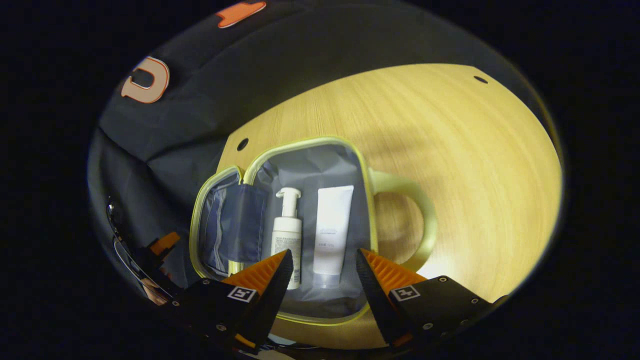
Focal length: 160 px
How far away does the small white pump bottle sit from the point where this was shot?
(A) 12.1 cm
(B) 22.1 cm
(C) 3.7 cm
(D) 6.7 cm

B

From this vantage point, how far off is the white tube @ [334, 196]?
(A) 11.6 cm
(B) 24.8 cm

B

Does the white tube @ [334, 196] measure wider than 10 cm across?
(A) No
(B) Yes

A

